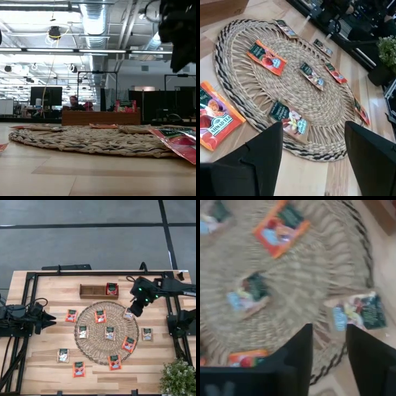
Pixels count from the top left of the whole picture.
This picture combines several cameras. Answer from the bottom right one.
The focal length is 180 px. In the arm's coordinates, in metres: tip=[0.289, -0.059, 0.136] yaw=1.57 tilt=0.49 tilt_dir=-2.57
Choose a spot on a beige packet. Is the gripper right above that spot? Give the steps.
Beige packet: at (359, 311)
Spot straight below the gripper: (348, 317)
Error right in the picture ≈ 0.014 m
Error up in the picture ≈ 0.009 m
Picture right, in the arm's axes = (cos(yaw), sin(yaw)) = (cos(1.57), sin(1.57)) = (0.001, 1.000)
Picture up, in the arm's axes = (-sin(yaw), cos(yaw)) = (-1.000, 0.001)
Move = error right × picture right + error up × picture up = 0.014 × (0.001, 1.000) + 0.009 × (-1.000, 0.001) = (-0.009, 0.014) m
Goal = tip + move = (0.289, -0.059) + (-0.009, 0.014) = (0.280, -0.045) m
Length of the move = √((-0.009)² + 0.014²) = 0.017 m
Lined up (within 0.02 m)? 0.017 < 0.02, so yes
